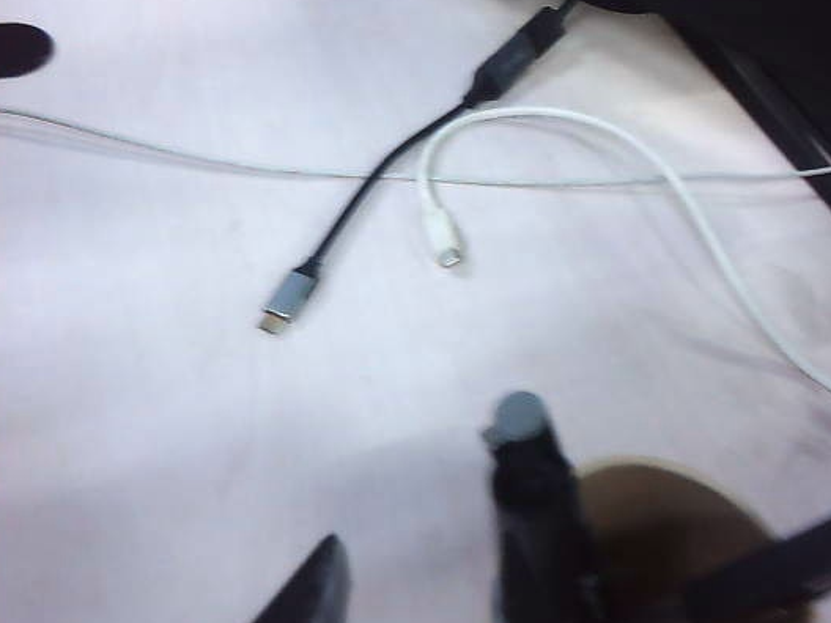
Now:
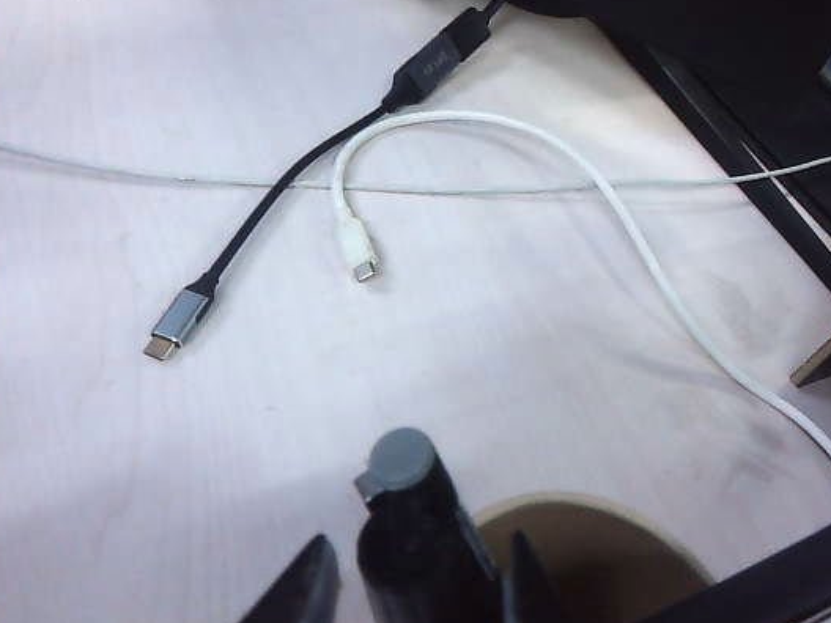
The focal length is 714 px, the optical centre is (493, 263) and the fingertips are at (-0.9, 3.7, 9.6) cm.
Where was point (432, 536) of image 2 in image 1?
[551, 477]
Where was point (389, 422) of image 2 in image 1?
[472, 395]
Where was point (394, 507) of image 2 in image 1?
[517, 454]
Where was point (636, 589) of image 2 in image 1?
[704, 550]
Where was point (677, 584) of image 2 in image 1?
[743, 540]
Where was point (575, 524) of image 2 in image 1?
[654, 487]
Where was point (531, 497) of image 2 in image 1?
[616, 460]
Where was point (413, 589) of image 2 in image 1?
[538, 517]
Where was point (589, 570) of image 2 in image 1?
[663, 530]
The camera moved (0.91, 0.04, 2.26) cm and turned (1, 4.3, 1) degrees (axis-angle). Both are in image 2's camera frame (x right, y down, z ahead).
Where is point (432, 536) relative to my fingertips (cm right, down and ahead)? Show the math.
Same point in image 1: (551, 477)
Lens distortion: small
Without the rotation = (551, 477) rotated by (-1, -4.3, -1) degrees = (501, 489)
Parallax in x = 501 − 432 = 69 px
Pixels from centre = 501 − 493 = 8 px
Depth = (focal length × move right − pixels from centre × move ahead) / parallax = (714 × 0.91 − 8 × 2.26) / 69 = (649.74 − 18.08) / 69 = 631.66 / 69 = 9.2 cm
Right of the camera = (x − centre x) × depth / focal length = (432 − 493) × 9.2 / 714 = -0.8 cm
Down from the camera = (y − centre y) × depth / focal length = (536 − 263) × 9.2 / 714 = 3.5 cm
Offset = (right, down, depth) − fingertips = (-0.8, 3.5, 9.2) − (-0.9, 3.7, 9.6) = (0.1, -0.2, -0.4) cm
Would the fingertips close on that exact spot? yes
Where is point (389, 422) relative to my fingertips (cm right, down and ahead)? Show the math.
Same point in image 1: (472, 395)
Lens distortion: small
Without the rotation = (472, 395) rotated by (-1, -4.3, -1) degrees = (420, 409)
Parallax in x = 420 − 389 = 31 px
Pixels from centre = 420 − 493 = -73 px
Depth = (focal length × move right − pixels from centre × move ahead) / parallax = (714 × 0.91 − (-73) × 2.26) / 31 = (649.74 − (-164.98)) / 31 = 814.72 / 31 = 26.3 cm
Right of the camera = (x − centre x) × depth / focal length = (389 − 493) × 26.3 / 714 = -3.8 cm
Down from the camera = (y − centre y) × depth / focal length = (422 − 263) × 26.3 / 714 = 5.9 cm
Offset = (right, down, depth) − fingertips = (-3.8, 5.9, 26.3) − (-0.9, 3.7, 9.6) = (-2.9, 2.2, 16.7) cm
Would the fingertips close on that exact spot? no
